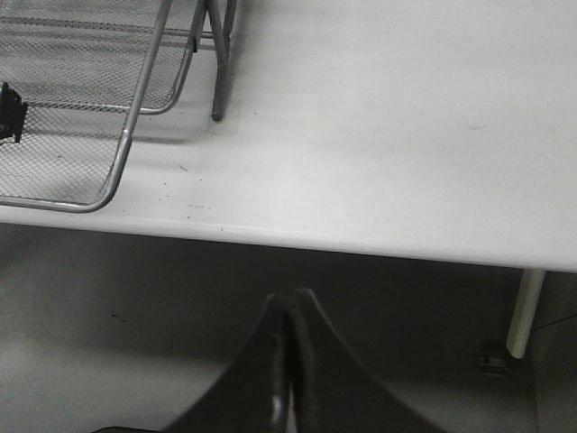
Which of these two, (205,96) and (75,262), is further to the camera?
(75,262)

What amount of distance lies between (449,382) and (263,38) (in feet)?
2.938

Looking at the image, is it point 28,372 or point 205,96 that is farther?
point 28,372

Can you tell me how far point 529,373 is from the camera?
1.021 m

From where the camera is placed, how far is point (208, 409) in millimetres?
65

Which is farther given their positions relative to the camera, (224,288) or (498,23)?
(224,288)

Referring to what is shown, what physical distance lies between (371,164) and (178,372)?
856 mm

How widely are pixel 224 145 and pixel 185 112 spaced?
2.21 inches

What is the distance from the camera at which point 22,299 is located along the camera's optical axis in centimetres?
115.5

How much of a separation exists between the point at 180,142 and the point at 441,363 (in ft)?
2.897

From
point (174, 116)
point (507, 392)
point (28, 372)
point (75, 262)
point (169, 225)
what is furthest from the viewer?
point (75, 262)

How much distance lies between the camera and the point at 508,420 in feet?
3.223

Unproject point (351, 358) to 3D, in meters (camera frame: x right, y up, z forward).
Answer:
(0.012, -0.027, 0.079)

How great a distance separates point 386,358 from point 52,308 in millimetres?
841

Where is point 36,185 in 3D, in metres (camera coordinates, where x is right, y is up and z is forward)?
(-0.228, 0.019, 0.410)

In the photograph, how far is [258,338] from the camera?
0.088 metres

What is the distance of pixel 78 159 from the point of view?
1.374ft

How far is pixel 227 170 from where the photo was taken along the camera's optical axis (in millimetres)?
407

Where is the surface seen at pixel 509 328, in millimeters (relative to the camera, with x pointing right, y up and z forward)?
(533, -291, 1065)

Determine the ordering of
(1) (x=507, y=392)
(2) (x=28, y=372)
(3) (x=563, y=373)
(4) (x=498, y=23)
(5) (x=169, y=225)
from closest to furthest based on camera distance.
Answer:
(5) (x=169, y=225) → (4) (x=498, y=23) → (3) (x=563, y=373) → (1) (x=507, y=392) → (2) (x=28, y=372)

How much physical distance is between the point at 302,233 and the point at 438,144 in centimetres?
15.2

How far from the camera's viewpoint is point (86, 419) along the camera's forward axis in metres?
1.029

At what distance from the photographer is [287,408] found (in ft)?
0.226
